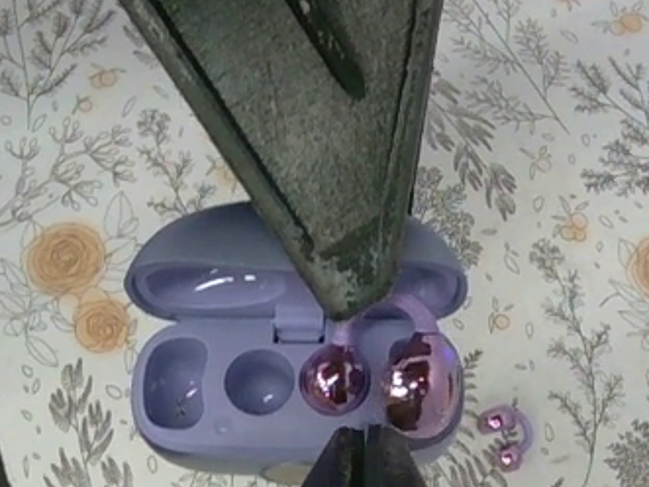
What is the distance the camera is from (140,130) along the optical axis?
0.462 metres

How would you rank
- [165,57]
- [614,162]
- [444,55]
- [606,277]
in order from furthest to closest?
1. [444,55]
2. [614,162]
3. [606,277]
4. [165,57]

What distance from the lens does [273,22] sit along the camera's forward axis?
140 mm

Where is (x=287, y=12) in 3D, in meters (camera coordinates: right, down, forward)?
(-0.006, -0.036, 0.140)

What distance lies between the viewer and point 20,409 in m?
0.394

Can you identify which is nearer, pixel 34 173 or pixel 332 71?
pixel 332 71

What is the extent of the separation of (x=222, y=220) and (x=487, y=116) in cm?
33.5

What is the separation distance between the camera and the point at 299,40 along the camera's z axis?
0.460 feet

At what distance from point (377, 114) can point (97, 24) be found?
391 millimetres

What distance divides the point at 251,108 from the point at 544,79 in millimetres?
371

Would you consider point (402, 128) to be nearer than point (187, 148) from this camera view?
Yes

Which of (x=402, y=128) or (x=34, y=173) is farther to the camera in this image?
(x=34, y=173)

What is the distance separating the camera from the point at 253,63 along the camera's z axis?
0.461 ft

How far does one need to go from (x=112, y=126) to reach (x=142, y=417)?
1.074 feet

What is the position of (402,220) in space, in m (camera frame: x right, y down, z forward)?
(0.013, -0.003, 0.141)

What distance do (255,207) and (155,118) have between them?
33.7 cm

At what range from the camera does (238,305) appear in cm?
16.5

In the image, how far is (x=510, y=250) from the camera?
43.2 centimetres

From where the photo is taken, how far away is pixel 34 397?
396mm

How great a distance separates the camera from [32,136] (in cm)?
46.0

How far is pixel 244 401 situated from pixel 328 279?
0.036 metres

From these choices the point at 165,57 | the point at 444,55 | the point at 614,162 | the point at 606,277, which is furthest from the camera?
the point at 444,55

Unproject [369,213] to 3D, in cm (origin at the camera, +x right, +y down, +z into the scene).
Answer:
(0.7, -0.5, 14.0)
